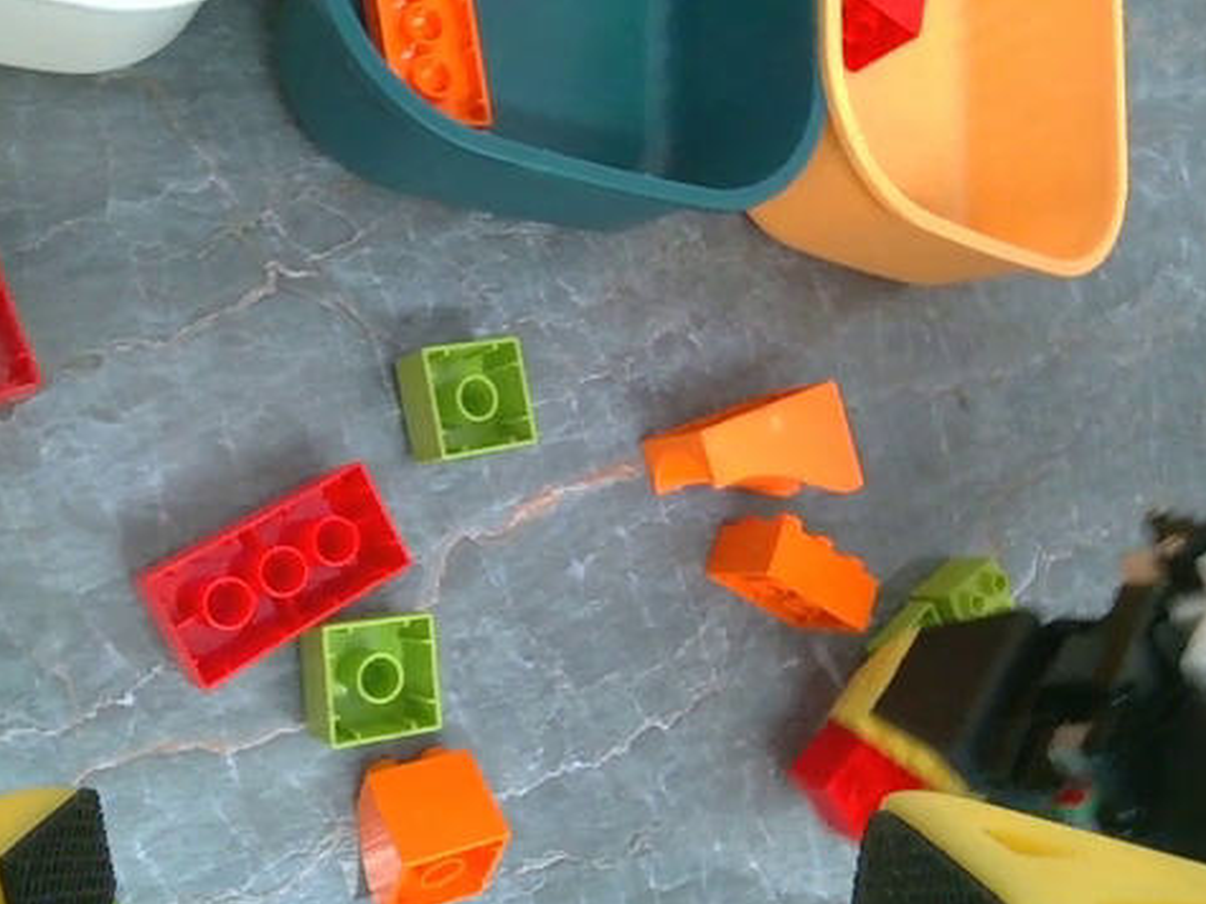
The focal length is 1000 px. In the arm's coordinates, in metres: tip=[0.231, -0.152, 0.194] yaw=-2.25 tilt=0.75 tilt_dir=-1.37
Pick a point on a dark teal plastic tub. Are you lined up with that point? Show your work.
Dark teal plastic tub: pixel (653, 82)
Where the gripper would land if it went straight down: (120, 676)
Error right in the picture: about 0.174 m
Error up in the picture: about 0.194 m
Picture right, in the arm's axes = (cos(yaw), sin(yaw)) = (cos(-2.25), sin(-2.25)) = (-0.628, -0.778)
Picture up, in the arm's axes = (-sin(yaw), cos(yaw)) = (0.778, -0.628)
Move = error right * picture right + error up * picture up = 0.174 * (-0.628, -0.778) + 0.194 * (0.778, -0.628) = (0.042, -0.257) m
Goal = tip + move = (0.231, -0.152) + (0.042, -0.257) = (0.273, -0.409) m
Distance to move = sqrt(0.042^2 + (-0.257)^2) = 0.260 m
Lined up (within 0.02 m)? 0.260 >= 0.02, so no
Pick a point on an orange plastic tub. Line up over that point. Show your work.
Orange plastic tub: pixel (971, 158)
Where the gripper would land if it went straight down: (120, 676)
Error right in the picture: about 0.340 m
Error up in the picture: about 0.196 m
Picture right, in the arm's axes = (cos(yaw), sin(yaw)) = (cos(-2.25), sin(-2.25)) = (-0.628, -0.778)
Picture up, in the arm's axes = (-sin(yaw), cos(yaw)) = (0.778, -0.628)
Move = error right * picture right + error up * picture up = 0.340 * (-0.628, -0.778) + 0.196 * (0.778, -0.628) = (-0.061, -0.388) m
Goal = tip + move = (0.231, -0.152) + (-0.061, -0.388) = (0.170, -0.540) m
Distance to move = sqrt((-0.061)^2 + (-0.388)^2) = 0.393 m
Lined up before the move (within 0.02 m)? 0.393 >= 0.02, so no
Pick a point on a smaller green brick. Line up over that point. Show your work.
Smaller green brick: pixel (468, 407)
Where the gripper would land if it went straight down: (120, 676)
Error right in the picture: about 0.094 m
Error up in the picture: about 0.073 m
Picture right, in the arm's axes = (cos(yaw), sin(yaw)) = (cos(-2.25), sin(-2.25)) = (-0.628, -0.778)
Picture up, in the arm's axes = (-sin(yaw), cos(yaw)) = (0.778, -0.628)
Move = error right * picture right + error up * picture up = 0.094 * (-0.628, -0.778) + 0.073 * (0.778, -0.628) = (-0.002, -0.119) m
Goal = tip + move = (0.231, -0.152) + (-0.002, -0.119) = (0.229, -0.271) m
Distance to move = sqrt((-0.002)^2 + (-0.119)^2) = 0.119 m
Lined up before the move (within 0.02 m)? 0.119 >= 0.02, so no
